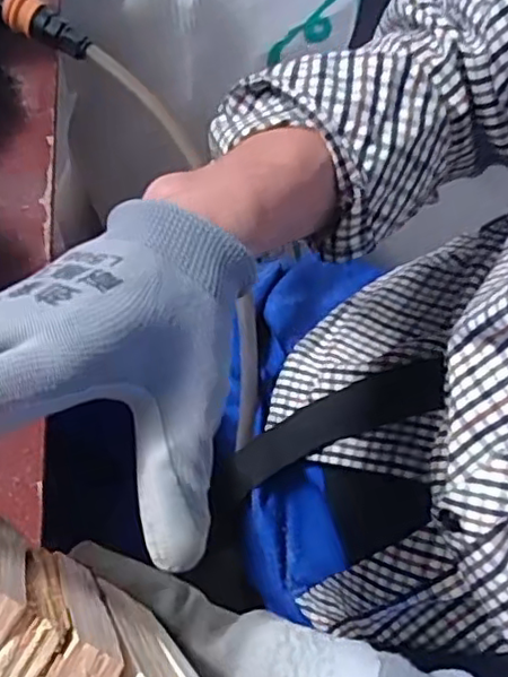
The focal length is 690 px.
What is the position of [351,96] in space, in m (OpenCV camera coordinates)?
(0.043, -0.112, 0.337)

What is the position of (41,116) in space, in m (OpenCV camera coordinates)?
(-0.147, -0.152, 0.461)

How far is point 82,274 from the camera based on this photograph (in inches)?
9.72

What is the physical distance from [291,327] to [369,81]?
210 millimetres

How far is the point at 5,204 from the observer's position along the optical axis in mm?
433

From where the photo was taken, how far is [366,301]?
19.44 inches

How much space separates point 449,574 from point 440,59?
10.29 inches

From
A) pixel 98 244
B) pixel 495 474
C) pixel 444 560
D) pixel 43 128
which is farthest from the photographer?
pixel 43 128

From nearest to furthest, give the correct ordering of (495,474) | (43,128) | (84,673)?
(84,673)
(495,474)
(43,128)

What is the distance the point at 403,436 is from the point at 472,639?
0.110m

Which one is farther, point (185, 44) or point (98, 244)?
point (185, 44)

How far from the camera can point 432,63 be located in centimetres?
36.9

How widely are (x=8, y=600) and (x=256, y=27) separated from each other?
0.499 meters

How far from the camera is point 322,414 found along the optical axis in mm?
447

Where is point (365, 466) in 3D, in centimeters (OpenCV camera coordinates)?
(6.2, 7.5, 41.8)

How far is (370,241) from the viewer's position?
1.187 feet

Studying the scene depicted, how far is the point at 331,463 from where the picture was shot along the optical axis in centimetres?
43.2

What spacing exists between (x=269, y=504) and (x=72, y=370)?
0.291m

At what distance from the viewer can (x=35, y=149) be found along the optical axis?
0.451 metres

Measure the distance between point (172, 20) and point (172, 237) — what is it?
34.0 centimetres

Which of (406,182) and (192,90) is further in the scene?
(192,90)

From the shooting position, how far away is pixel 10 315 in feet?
0.771
